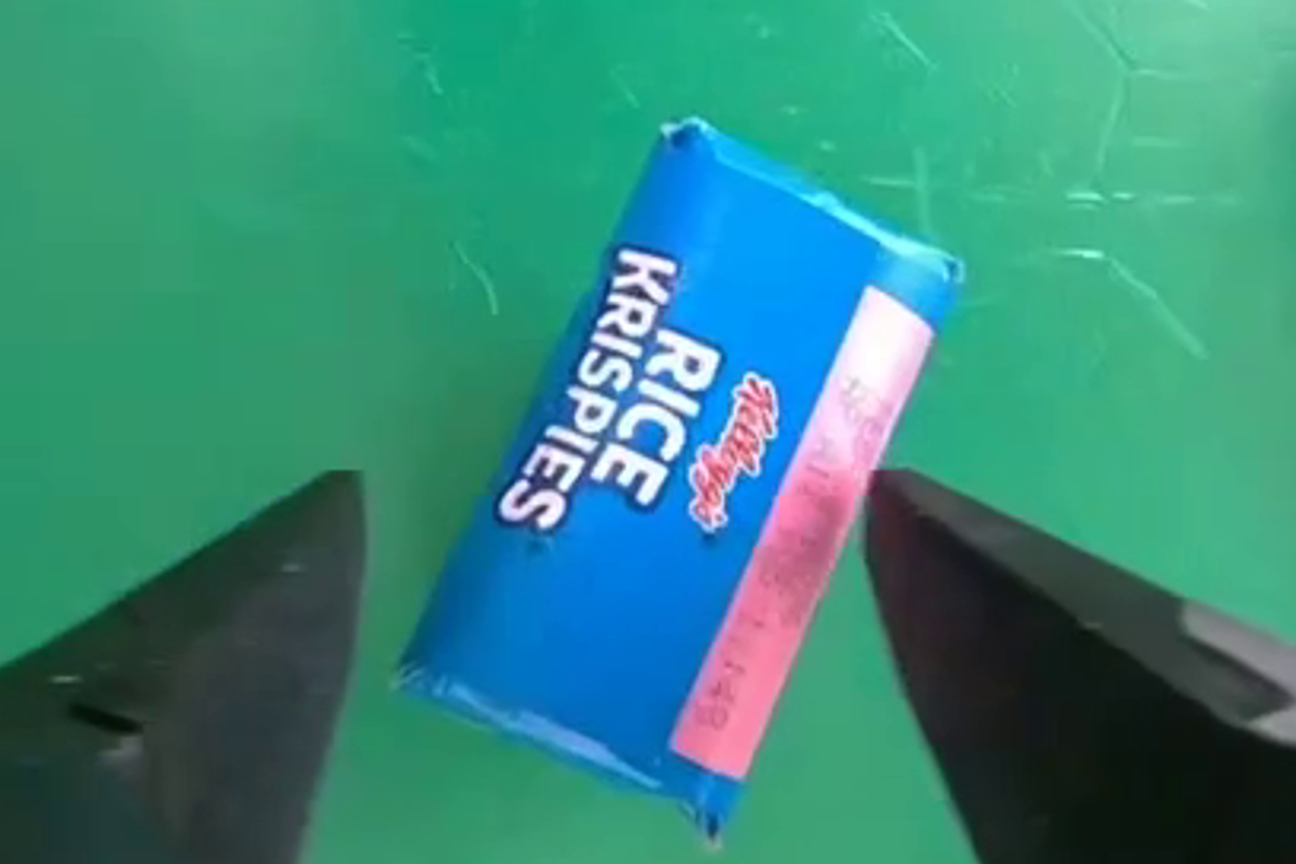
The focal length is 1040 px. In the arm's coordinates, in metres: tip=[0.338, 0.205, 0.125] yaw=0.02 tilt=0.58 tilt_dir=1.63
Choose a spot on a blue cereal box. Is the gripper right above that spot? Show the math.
Blue cereal box: at (684, 513)
Going straight down, the gripper lands at: (645, 528)
Error right in the picture ≈ 0.004 m
Error up in the picture ≈ 0.001 m
Picture right, in the arm's axes = (cos(yaw), sin(yaw)) = (cos(0.02), sin(0.02)) = (1.000, 0.020)
Picture up, in the arm's axes = (-sin(yaw), cos(yaw)) = (-0.020, 1.000)
Move = error right × picture right + error up × picture up = 0.004 × (1.000, 0.020) + 0.001 × (-0.020, 1.000) = (0.004, 0.001) m
Goal = tip + move = (0.338, 0.205) + (0.004, 0.001) = (0.342, 0.206) m
Length of the move = √(0.004² + 0.001²) = 0.004 m
Lined up (within 0.02 m)? 0.004 < 0.02, so yes
